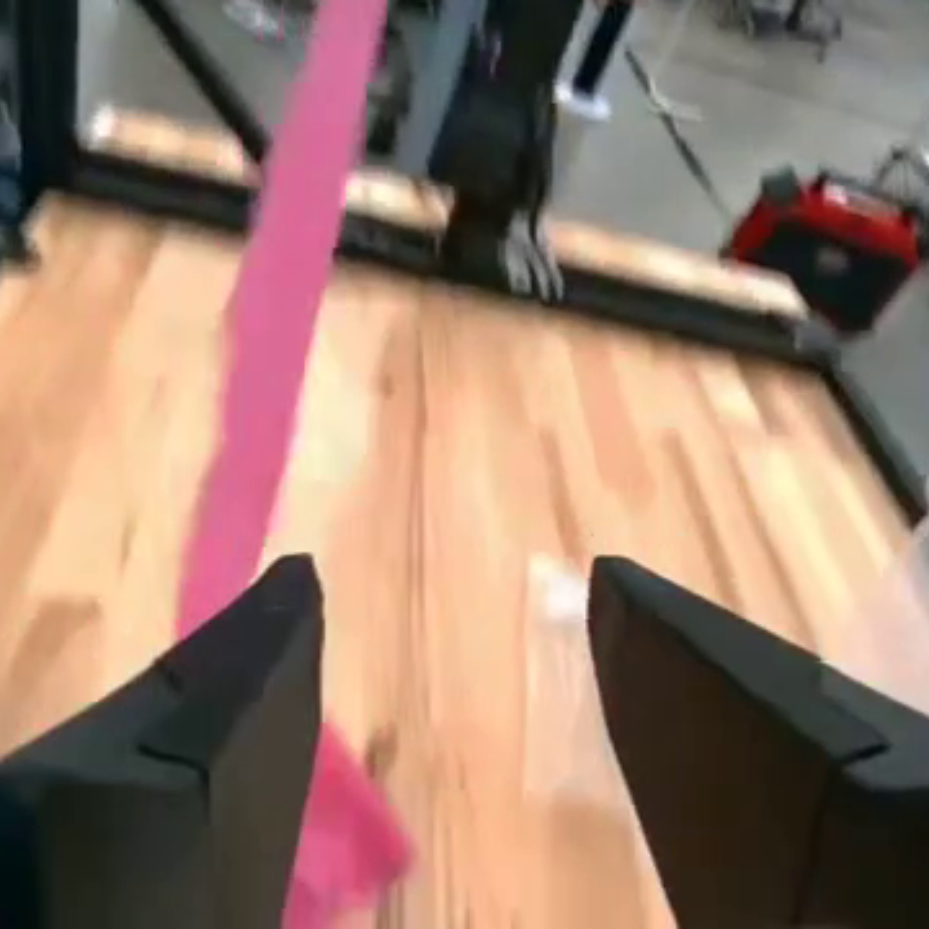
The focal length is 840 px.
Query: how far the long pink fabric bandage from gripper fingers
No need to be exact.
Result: About 12 in straight-line.
